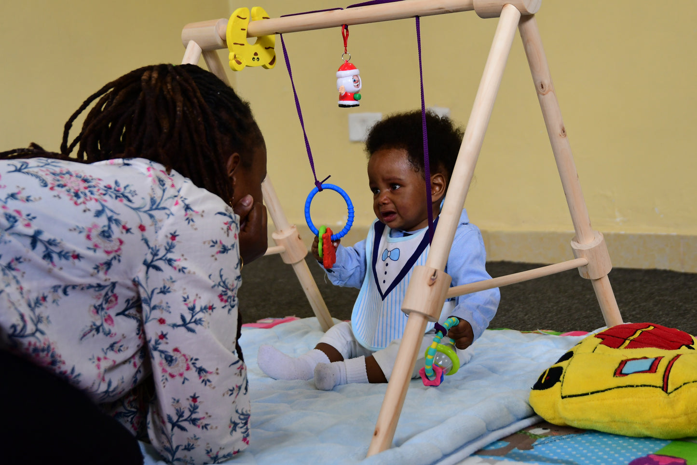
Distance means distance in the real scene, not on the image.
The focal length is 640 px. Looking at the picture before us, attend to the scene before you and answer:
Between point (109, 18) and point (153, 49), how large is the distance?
0.18 metres

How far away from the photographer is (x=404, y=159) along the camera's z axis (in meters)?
1.11

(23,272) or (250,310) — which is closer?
(23,272)

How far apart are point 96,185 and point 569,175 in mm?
706

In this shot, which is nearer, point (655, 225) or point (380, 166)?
point (380, 166)

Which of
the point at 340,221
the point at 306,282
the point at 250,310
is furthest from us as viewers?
the point at 340,221

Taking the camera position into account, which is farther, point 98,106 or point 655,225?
point 655,225

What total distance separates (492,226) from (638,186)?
454 mm

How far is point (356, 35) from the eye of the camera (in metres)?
2.21

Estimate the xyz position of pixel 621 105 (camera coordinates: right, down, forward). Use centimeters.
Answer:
(79, -37, 185)

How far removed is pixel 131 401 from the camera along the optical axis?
67 cm

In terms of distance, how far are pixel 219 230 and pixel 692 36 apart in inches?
64.8

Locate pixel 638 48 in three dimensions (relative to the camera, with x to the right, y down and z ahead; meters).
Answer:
(0.82, -0.52, 1.81)

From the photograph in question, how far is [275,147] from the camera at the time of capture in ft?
8.02

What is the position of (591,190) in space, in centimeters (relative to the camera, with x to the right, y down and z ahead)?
(73, -13, 193)

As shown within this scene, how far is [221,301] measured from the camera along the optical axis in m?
0.62

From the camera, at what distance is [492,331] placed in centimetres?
128

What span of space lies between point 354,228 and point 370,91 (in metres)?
0.48

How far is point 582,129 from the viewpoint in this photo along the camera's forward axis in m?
1.91

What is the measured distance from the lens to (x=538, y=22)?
1.90 meters

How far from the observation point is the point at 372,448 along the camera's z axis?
0.69 m

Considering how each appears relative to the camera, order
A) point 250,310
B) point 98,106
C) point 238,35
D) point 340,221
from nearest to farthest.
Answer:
point 98,106
point 238,35
point 250,310
point 340,221

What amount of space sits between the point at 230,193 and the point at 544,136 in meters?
1.49
